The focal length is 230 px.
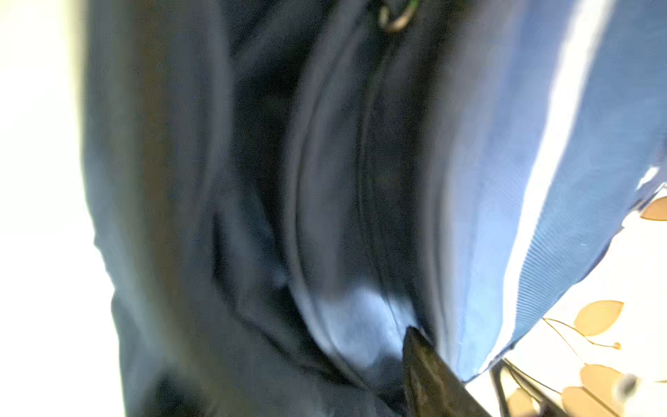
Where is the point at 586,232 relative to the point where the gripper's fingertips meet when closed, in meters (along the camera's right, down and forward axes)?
(0.145, -0.038, 0.038)

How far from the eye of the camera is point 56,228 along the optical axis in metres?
0.077

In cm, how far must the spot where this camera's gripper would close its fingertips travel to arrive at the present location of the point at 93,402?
11.9

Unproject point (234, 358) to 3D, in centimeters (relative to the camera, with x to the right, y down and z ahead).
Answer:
(-3.2, 4.5, 7.5)

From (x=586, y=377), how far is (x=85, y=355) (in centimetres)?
86.1

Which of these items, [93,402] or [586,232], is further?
[586,232]

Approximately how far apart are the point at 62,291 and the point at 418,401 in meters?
0.130

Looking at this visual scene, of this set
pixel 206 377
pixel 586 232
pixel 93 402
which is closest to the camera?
pixel 206 377

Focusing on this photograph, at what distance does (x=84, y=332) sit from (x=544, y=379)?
0.856 metres

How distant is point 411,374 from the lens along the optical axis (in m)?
0.079

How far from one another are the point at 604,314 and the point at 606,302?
0.086ft

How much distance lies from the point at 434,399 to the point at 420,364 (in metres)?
0.010

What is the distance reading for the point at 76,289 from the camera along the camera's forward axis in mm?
85

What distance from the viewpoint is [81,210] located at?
0.244 feet

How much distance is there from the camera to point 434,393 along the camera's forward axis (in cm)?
6.5

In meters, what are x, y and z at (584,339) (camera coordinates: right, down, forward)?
(0.593, 0.290, 0.548)

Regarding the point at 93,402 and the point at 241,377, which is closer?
the point at 241,377

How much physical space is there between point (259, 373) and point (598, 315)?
32.29 inches

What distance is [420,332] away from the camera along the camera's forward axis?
0.303 ft

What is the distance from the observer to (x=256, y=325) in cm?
8.2

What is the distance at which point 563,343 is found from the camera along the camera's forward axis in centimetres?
56.8

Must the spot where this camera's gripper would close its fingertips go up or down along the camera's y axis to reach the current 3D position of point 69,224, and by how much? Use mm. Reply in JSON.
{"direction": "up", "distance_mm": 46}

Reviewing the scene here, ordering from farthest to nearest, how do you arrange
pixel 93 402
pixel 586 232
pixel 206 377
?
1. pixel 586 232
2. pixel 93 402
3. pixel 206 377

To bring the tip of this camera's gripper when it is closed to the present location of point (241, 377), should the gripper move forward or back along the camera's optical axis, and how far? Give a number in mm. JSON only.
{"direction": "back", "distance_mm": 20}

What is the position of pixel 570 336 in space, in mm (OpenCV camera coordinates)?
(577, 293, 566)

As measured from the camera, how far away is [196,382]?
0.230 ft
